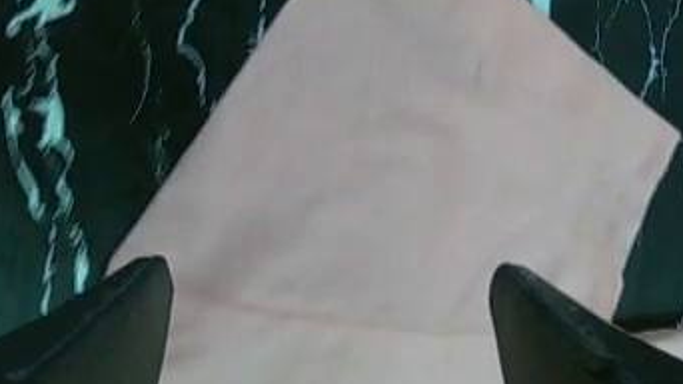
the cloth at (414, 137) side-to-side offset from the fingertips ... Right: 30mm.
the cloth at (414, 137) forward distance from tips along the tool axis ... 133mm.
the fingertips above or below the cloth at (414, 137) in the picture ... Below.
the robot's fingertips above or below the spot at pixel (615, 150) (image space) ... Below.
